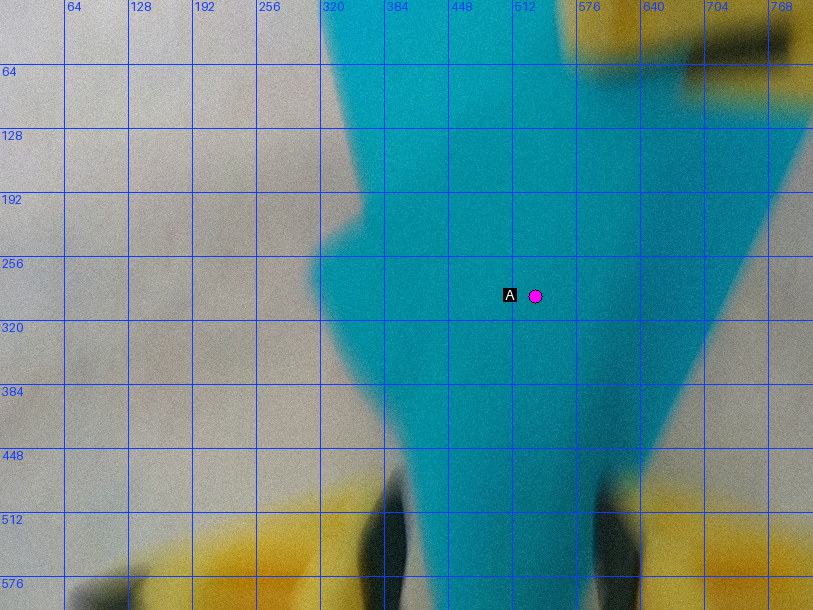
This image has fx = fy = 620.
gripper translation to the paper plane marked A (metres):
0.007 right / 0.016 up / 0.040 forward
